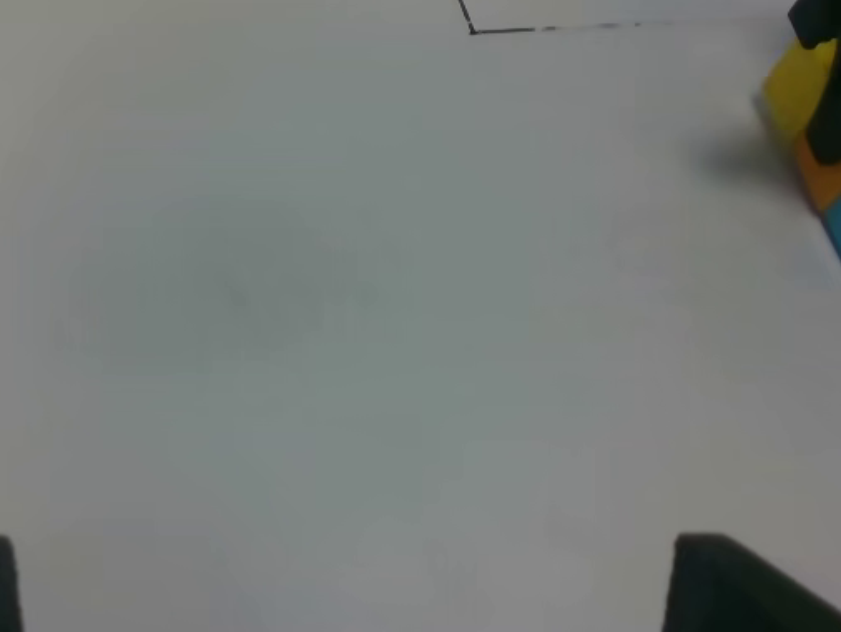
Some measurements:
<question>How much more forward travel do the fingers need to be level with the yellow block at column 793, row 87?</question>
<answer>14.9 in</answer>
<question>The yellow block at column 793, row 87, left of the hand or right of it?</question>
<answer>Right</answer>
